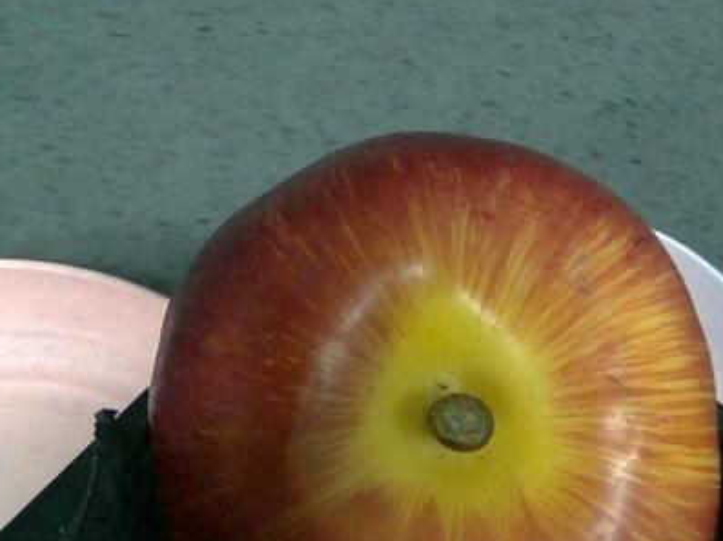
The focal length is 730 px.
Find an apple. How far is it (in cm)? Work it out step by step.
Pixel: (432, 414)
Opposite edges: (152, 419), (714, 419)
Span in the image = 714 - 152 = 562 px
Real span ~ 6.4 cm
Distance = focal length * real span / span in the image = 730 * 6.4 / 562 = 8.3 cm
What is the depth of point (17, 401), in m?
0.214
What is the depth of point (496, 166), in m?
0.085
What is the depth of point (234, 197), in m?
0.252
